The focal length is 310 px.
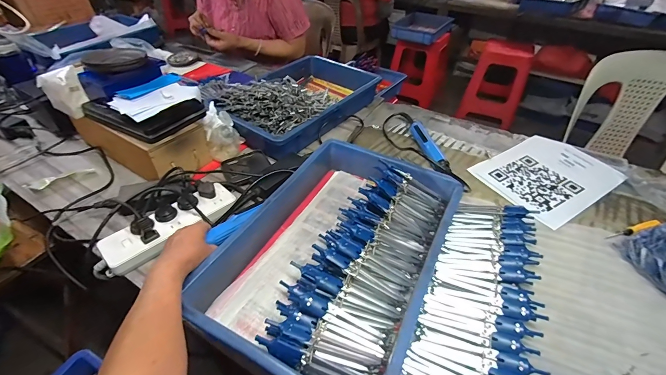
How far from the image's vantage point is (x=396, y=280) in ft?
1.538

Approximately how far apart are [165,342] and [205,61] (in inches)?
48.13

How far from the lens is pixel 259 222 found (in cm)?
56.6

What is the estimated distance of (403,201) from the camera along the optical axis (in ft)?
1.835

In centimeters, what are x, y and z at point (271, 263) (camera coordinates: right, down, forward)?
(-10.3, 12.8, 52.3)

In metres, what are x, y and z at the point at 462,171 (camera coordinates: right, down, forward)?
(0.306, -0.039, 0.730)

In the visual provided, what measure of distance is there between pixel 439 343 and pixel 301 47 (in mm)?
1179

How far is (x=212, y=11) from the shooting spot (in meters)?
1.260

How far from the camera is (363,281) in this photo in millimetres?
447

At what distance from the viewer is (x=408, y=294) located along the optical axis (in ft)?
1.539

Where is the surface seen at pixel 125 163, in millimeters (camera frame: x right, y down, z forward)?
(-482, -55, 720)

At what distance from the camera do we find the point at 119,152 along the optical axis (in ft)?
2.306

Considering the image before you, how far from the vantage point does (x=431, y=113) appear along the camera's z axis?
3.031ft

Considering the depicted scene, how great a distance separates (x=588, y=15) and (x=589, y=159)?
189.2 centimetres

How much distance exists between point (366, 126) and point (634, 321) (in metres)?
0.659

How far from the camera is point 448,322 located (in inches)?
17.30

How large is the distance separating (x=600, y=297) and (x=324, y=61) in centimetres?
92.0

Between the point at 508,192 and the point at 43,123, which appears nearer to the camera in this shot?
the point at 508,192

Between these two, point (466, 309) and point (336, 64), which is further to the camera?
point (336, 64)

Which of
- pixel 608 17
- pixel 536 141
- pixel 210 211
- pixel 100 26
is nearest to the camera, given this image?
pixel 210 211

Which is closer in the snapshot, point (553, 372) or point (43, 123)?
point (553, 372)

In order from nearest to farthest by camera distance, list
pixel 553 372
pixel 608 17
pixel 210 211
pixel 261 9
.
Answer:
pixel 553 372 < pixel 210 211 < pixel 261 9 < pixel 608 17

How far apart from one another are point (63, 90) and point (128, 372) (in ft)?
2.249
